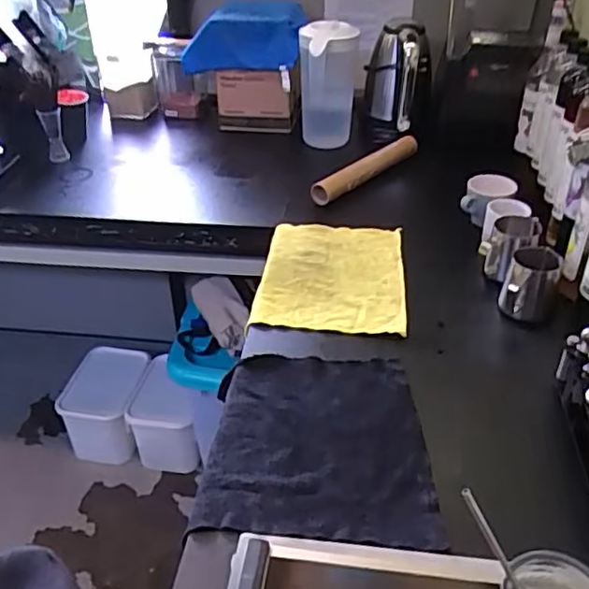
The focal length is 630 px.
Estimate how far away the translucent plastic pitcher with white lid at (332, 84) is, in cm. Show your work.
Opposite edges: (329, 20), (329, 149)
True size ~ 27.6 cm
Size in pixels = 149 - 20 = 129 px
Depth = focal length * true size / size in pixels = 630 * 27.6 / 129 = 134.8 cm
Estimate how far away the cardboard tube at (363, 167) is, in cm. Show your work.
Opposite edges: (311, 199), (415, 139)
True size ~ 23.9 cm
Size in pixels = sqrt((415 - 311)**2 + (199 - 139)**2) = 120 px
Depth = focal length * true size / size in pixels = 630 * 23.9 / 120 = 125.5 cm
